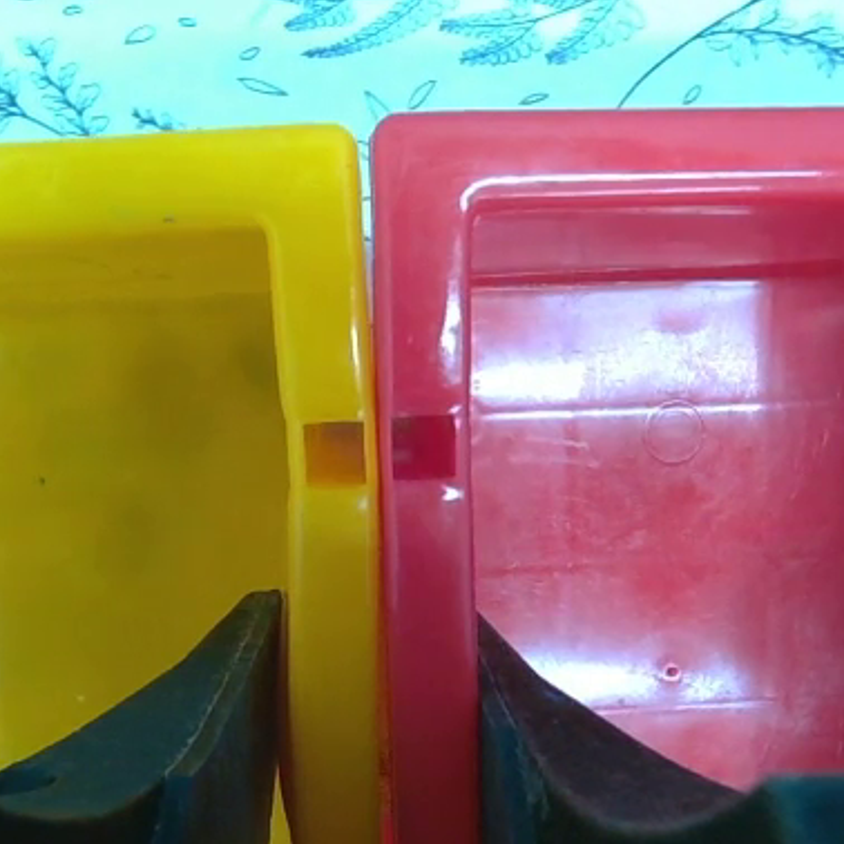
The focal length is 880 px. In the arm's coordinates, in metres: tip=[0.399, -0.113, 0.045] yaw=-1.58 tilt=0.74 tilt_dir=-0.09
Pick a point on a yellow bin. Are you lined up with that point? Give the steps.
Yellow bin: pixel (14, 487)
Going straight down, the gripper lands at: (367, 623)
Error right in the picture ~ -0.066 m
Error up in the picture ~ 0.020 m
Picture right, in the arm's axes = (cos(yaw), sin(yaw)) = (cos(-1.58), sin(-1.58)) = (-0.009, -1.000)
Picture up, in the arm's axes = (-sin(yaw), cos(yaw)) = (1.000, -0.009)
Move = error right * picture right + error up * picture up = -0.066 * (-0.009, -1.000) + 0.020 * (1.000, -0.009) = (0.021, 0.066) m
Goal = tip + move = (0.399, -0.113) + (0.021, 0.066) = (0.420, -0.047) m
Length of the move = sqrt(0.021**2 + 0.066**2) = 0.069 m
Lined up (within 0.02 m)? 0.069 >= 0.02, so no
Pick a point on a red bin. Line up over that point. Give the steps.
Red bin: pixel (729, 465)
Going straight down, the gripper lands at: (367, 623)
Error right in the picture ~ 0.072 m
Error up in the picture ~ 0.026 m
Picture right, in the arm's axes = (cos(yaw), sin(yaw)) = (cos(-1.58), sin(-1.58)) = (-0.009, -1.000)
Picture up, in the arm's axes = (-sin(yaw), cos(yaw)) = (1.000, -0.009)
Move = error right * picture right + error up * picture up = 0.072 * (-0.009, -1.000) + 0.026 * (1.000, -0.009) = (0.025, -0.072) m
Goal = tip + move = (0.399, -0.113) + (0.025, -0.072) = (0.424, -0.185) m
Length of the move = sqrt(0.025**2 + (-0.072)**2) = 0.076 m
Lined up before the move (within 0.02 m)? 0.076 >= 0.02, so no
